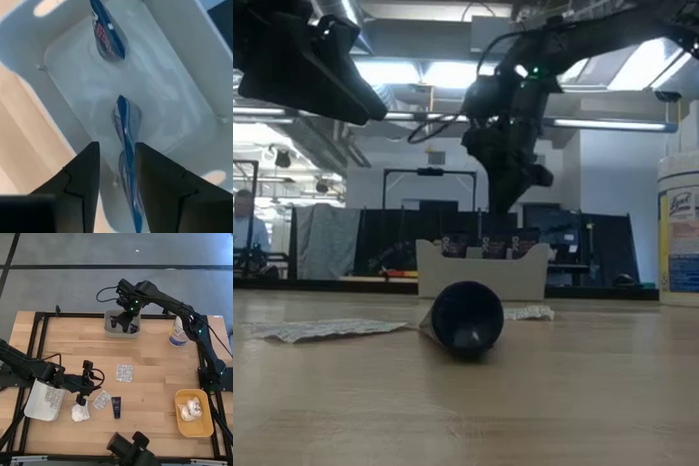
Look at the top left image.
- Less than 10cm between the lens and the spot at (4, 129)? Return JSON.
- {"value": false}
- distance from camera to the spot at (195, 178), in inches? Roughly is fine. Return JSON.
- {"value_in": 3}
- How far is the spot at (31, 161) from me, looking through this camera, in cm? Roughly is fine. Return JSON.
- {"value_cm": 25}
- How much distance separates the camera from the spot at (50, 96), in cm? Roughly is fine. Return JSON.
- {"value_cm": 20}
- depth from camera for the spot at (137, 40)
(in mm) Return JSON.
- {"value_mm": 223}
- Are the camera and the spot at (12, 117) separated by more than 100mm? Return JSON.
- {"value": true}
